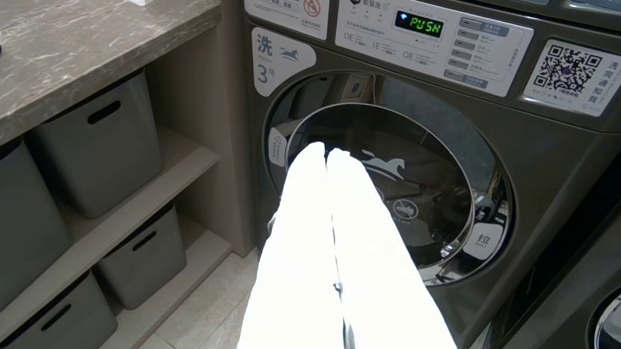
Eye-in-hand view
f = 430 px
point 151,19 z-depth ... 77.8 cm
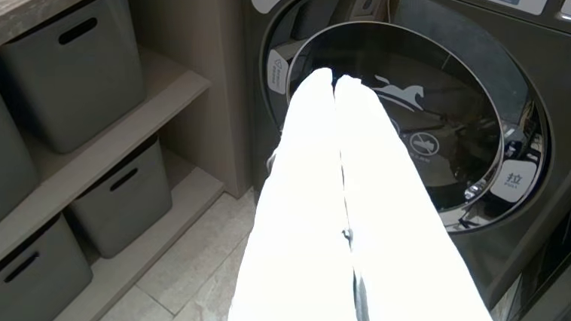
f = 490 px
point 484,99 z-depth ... 75.6 cm
